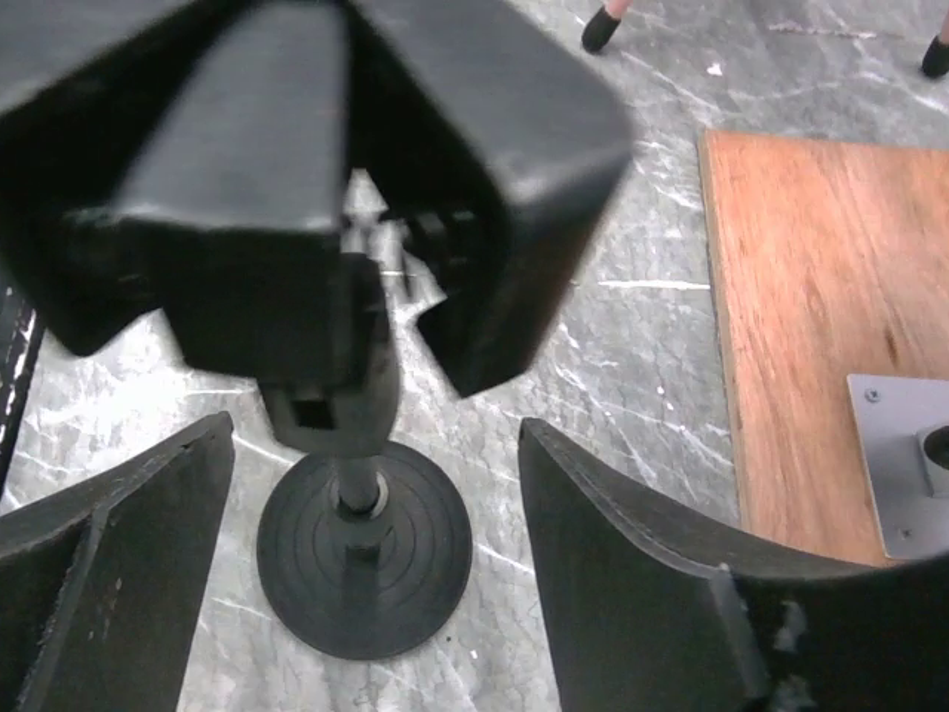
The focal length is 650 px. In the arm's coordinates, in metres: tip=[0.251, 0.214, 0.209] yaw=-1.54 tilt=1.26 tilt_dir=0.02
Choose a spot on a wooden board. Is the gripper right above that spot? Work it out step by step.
Wooden board: pixel (862, 230)
Spot straight below the gripper: (370, 433)
Offset right in the image ≈ 0.303 m
Offset up in the image ≈ 0.187 m
Image right, in the arm's axes = (cos(yaw), sin(yaw)) = (cos(-1.54), sin(-1.54)) = (0.031, -1.000)
Image up, in the arm's axes = (-sin(yaw), cos(yaw)) = (1.000, 0.031)
Move = offset right × image right + offset up × image up = 0.303 × (0.031, -1.000) + 0.187 × (1.000, 0.031) = (0.196, -0.297) m
New position = tip + move = (0.251, 0.214) + (0.196, -0.297) = (0.447, -0.083) m
Distance to move = √(0.196² + (-0.297)²) = 0.356 m
Lined up (within 0.02 m)? 0.356 ≥ 0.02, so no
